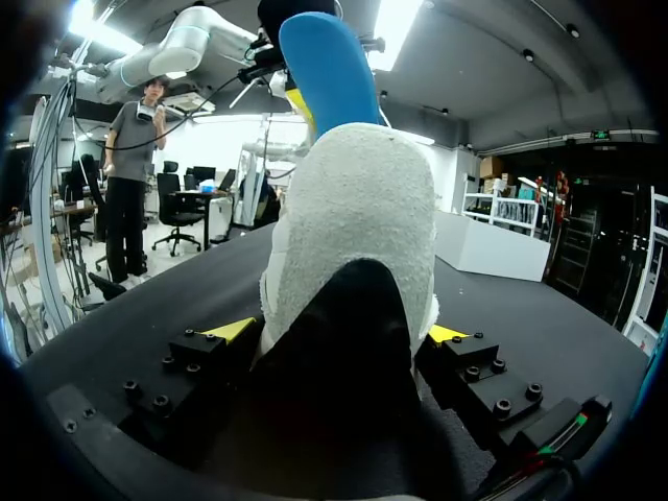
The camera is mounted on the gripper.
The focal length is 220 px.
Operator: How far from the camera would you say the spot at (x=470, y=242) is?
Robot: The spot at (x=470, y=242) lies at roughly 13.9 in from the camera.
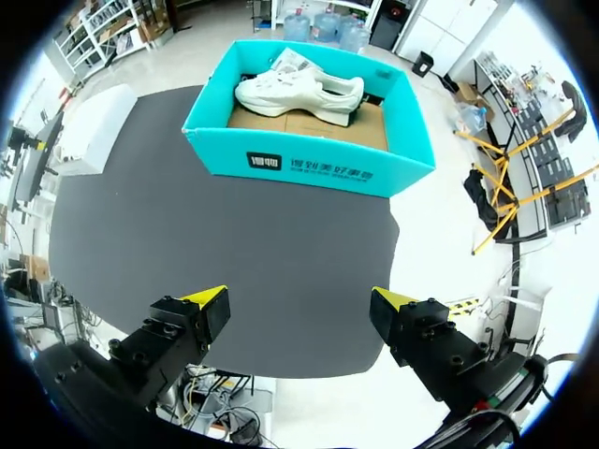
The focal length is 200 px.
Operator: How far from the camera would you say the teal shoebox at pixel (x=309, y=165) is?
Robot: The teal shoebox at pixel (x=309, y=165) lies at roughly 12.5 in from the camera.
